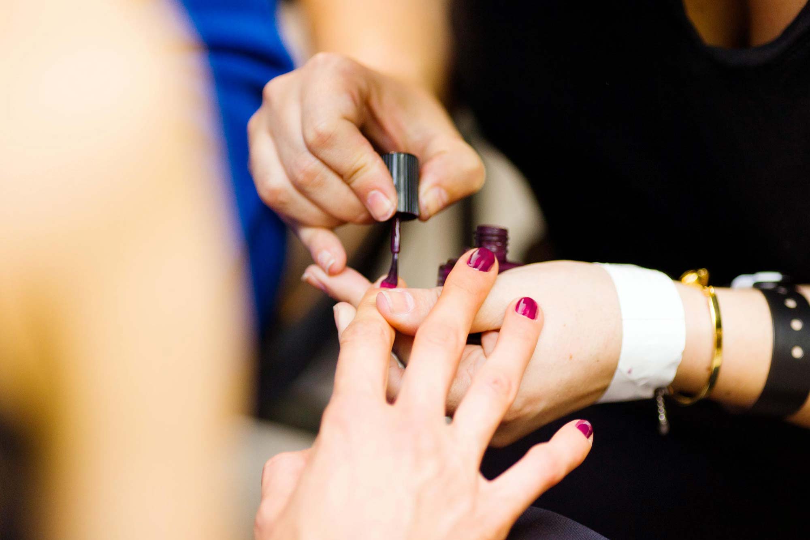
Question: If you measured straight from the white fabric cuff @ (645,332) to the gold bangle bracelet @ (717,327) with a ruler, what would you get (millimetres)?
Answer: 37 mm

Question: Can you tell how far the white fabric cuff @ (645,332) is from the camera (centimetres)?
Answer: 30.4 cm

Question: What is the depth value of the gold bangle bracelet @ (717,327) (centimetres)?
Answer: 30.9 cm

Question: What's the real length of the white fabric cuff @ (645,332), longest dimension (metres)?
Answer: 0.062 m

